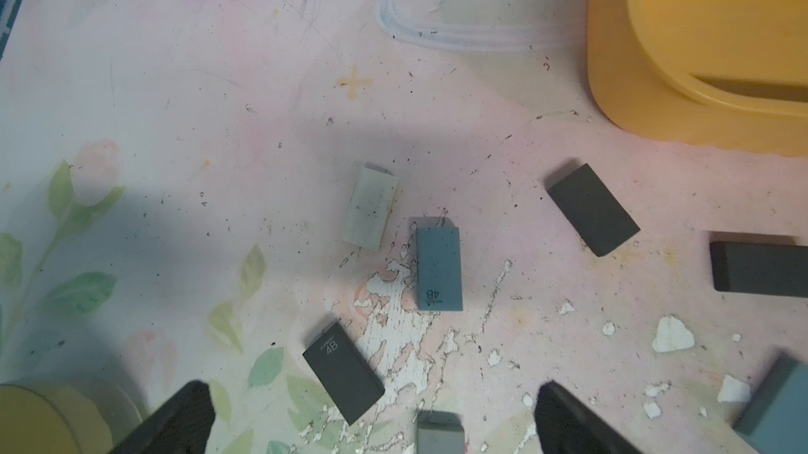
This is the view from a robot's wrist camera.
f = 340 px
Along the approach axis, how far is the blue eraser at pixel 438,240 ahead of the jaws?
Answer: Approx. 3.9 in.
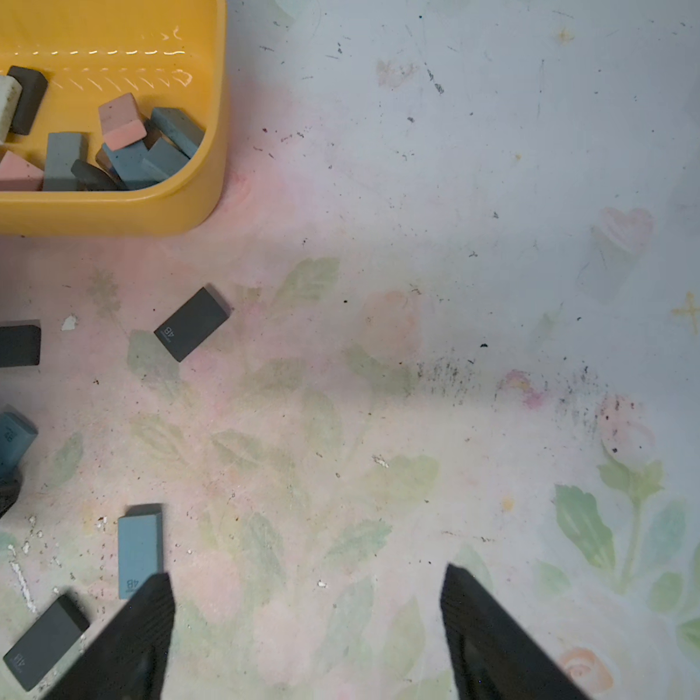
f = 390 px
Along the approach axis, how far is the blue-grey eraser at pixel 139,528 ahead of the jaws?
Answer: Approx. 4.4 in.
